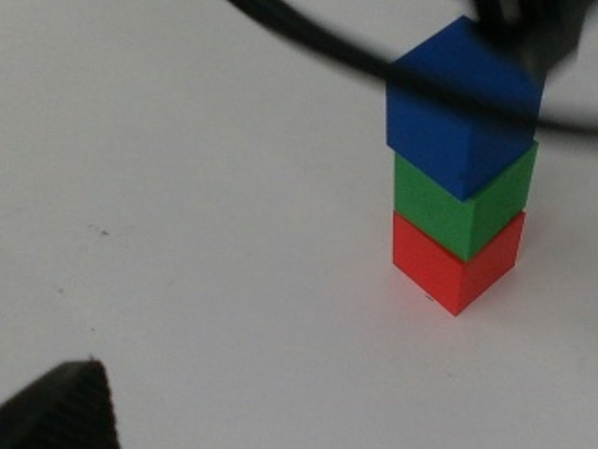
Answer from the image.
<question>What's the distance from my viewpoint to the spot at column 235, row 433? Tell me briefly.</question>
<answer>It's 41.1 cm away.</answer>
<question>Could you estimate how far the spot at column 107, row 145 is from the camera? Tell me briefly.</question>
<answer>Roughly 52.6 cm from the viewpoint.</answer>
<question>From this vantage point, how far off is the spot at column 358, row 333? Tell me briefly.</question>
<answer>Approximately 43.9 cm.</answer>
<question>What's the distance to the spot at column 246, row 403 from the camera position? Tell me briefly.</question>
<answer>42.0 cm from the camera.</answer>
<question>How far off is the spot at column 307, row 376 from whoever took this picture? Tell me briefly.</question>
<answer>Close to 42.7 cm.</answer>
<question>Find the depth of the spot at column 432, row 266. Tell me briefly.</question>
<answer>Around 42.9 cm.</answer>
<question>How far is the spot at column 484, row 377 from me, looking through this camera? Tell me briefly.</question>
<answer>Approximately 41.9 cm.</answer>
